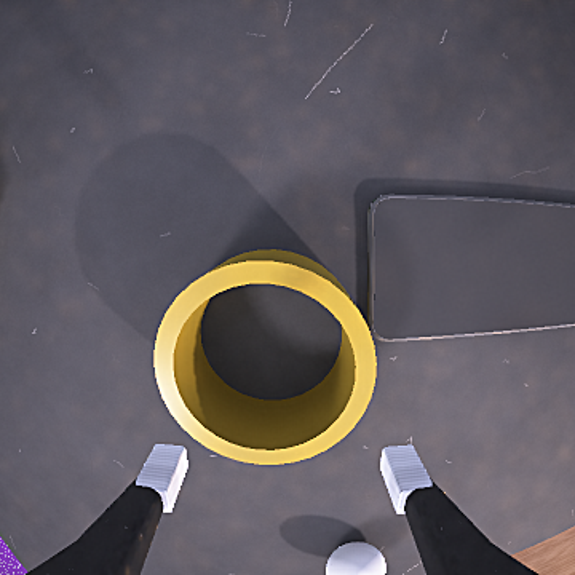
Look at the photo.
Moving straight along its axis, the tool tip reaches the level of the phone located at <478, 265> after 0.088 m.
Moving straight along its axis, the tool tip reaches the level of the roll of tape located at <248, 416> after 0.080 m.
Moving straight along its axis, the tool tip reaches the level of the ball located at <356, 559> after 0.072 m.
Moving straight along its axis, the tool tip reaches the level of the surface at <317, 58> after 0.098 m.
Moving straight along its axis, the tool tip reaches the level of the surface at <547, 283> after 0.087 m.
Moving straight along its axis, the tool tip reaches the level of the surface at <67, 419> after 0.104 m.
